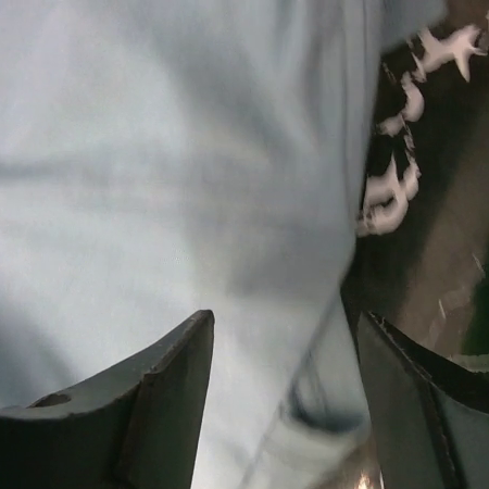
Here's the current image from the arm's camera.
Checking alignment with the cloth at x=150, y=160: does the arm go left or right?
It's left for the cloth at x=150, y=160.

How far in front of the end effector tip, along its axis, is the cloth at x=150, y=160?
Looks like 0.05 m.

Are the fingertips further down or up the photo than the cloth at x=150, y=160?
The fingertips are further down in the photo.

